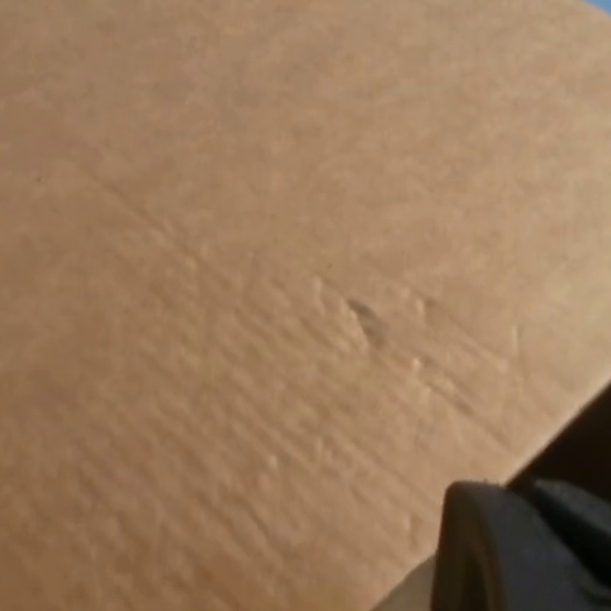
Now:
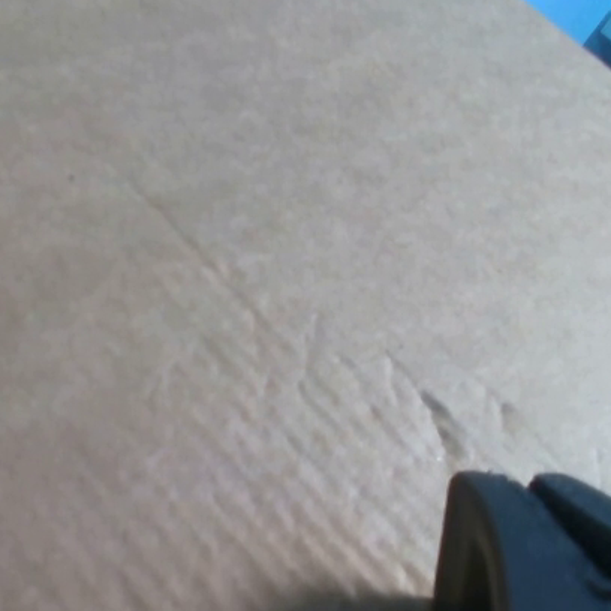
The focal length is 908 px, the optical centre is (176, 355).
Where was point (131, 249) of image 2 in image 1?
[88, 227]
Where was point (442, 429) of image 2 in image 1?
[366, 327]
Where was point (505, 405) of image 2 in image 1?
[428, 301]
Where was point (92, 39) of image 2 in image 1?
[54, 64]
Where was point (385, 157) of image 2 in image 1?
[323, 111]
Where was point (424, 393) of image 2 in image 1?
[351, 300]
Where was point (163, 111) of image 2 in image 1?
[117, 111]
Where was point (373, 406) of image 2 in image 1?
[302, 317]
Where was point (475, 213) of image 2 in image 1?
[409, 143]
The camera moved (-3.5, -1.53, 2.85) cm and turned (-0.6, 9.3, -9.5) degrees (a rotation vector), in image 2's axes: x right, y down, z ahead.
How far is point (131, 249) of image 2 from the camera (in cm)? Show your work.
In image 1: (88, 227)
Lens distortion: small
With the camera's turn undone = (88, 227) rotated by (0.6, -9.3, 9.5) degrees = (-40, 188)
Parallax in x = -40 - 131 = -171 px
Pixels from centre = -40 - 176 = -216 px
Depth = (focal length · move right - pixels from centre · move ahead) / parallax = (908 · (-3.5) - (-216) · 2.85) / (-171) = (-3178 - (-615.6)) / (-171) = -2562.4 / (-171) = 15.0 cm
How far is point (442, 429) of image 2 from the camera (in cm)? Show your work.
In image 1: (366, 327)
Lens distortion: small
With the camera's turn undone = (366, 327) rotated by (0.6, -9.3, 9.5) degrees = (219, 337)
Parallax in x = 219 - 442 = -223 px
Pixels from centre = 219 - 176 = 43 px
Depth = (focal length · move right - pixels from centre · move ahead) / parallax = (908 · (-3.5) - 43 · 2.85) / (-223) = (-3178 - 122.55) / (-223) = -3300.55 / (-223) = 14.8 cm
